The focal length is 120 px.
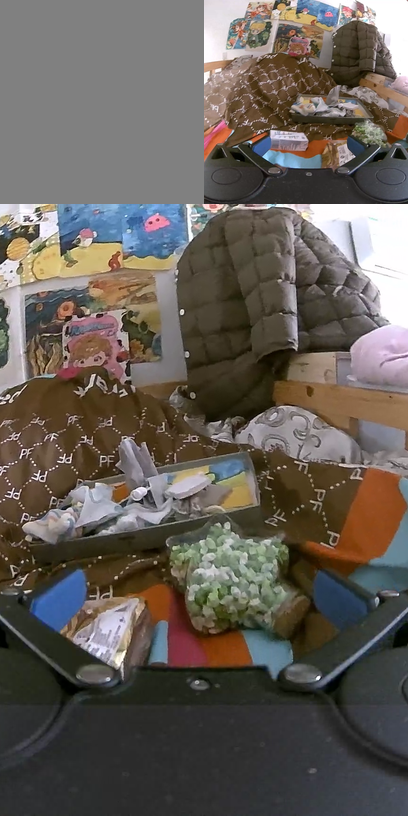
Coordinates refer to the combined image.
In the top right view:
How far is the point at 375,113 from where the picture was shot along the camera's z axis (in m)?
0.501

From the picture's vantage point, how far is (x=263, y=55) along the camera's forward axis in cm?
85.4

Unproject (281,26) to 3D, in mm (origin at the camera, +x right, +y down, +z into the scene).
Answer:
(-265, -822, 1060)

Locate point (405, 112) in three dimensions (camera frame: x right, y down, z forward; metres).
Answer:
(0.536, 0.050, 0.460)

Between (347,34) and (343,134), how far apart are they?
2.918 feet

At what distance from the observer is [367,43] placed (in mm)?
742

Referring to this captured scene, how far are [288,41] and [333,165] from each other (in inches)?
48.43

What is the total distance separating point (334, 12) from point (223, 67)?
133.0 centimetres

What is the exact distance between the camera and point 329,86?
0.762 meters

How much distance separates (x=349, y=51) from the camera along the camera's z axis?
89.1 cm

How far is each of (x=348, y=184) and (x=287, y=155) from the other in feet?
0.865

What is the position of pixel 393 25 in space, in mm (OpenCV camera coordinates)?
(1474, -1342, 1251)

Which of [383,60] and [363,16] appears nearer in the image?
[383,60]

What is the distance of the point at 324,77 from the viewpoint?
807mm

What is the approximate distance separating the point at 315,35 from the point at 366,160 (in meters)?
1.360

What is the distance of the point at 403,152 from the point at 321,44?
1.358 meters

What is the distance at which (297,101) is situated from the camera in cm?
59.8

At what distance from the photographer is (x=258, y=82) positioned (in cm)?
60.6

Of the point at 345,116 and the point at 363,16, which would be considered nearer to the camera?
the point at 345,116

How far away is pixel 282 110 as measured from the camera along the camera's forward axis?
20.82 inches

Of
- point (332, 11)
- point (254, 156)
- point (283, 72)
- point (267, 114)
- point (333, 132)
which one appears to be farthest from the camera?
point (332, 11)

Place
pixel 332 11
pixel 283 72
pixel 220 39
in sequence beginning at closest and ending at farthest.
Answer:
pixel 283 72
pixel 220 39
pixel 332 11

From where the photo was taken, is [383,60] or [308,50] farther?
[308,50]
